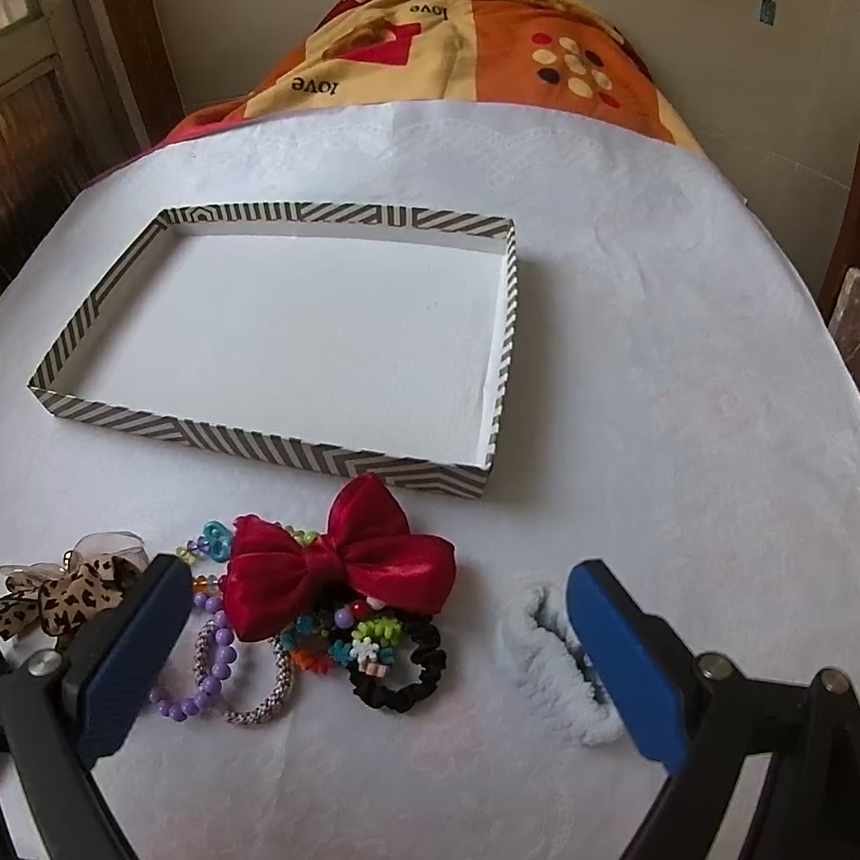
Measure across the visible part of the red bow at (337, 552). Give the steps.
True span ≈ 10.3 cm
Edges: (227, 569), (440, 537)
Apparent span = √((440 − 227)² + (569 − 537)²) = 215 px
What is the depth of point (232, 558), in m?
0.226
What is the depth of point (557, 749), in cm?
18.2
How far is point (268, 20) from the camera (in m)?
0.578
